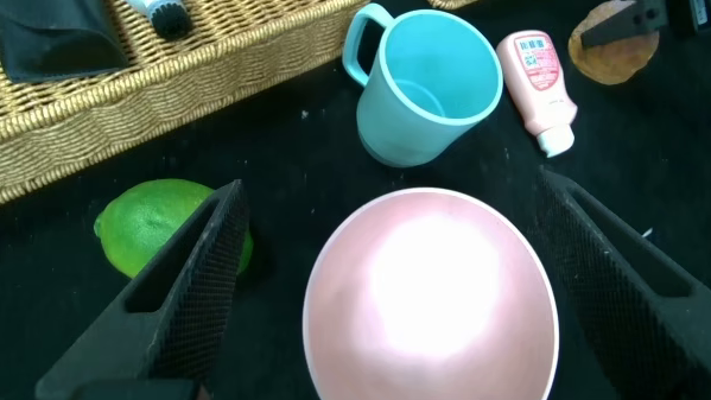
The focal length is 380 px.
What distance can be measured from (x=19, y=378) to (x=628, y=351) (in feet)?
0.962

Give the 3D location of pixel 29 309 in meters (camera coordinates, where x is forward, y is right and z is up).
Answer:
(0.228, -0.195, -0.065)

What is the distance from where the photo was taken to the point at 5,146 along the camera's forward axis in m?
0.201

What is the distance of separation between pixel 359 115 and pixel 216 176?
0.373ft

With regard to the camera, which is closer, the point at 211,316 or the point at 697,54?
the point at 211,316

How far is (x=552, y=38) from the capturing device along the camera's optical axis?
1.278 ft

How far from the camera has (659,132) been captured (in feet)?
1.267

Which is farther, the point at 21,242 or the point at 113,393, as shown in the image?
the point at 21,242

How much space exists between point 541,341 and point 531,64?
23.6 centimetres

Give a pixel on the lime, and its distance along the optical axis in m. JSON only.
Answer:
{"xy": [164, 226], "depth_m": 0.203}

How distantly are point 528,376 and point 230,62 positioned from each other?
0.267m

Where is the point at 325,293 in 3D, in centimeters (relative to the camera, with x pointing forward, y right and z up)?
(22.6, -1.7, -5.5)

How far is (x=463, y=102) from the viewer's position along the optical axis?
0.272 metres

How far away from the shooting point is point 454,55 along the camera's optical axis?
0.262m

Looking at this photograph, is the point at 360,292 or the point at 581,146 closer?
the point at 360,292

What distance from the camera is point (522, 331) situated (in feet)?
0.786

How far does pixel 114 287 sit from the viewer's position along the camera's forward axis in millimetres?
241

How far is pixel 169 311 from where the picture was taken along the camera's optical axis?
0.233ft

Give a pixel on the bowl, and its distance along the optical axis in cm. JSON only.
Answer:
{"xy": [431, 303], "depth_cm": 27.4}
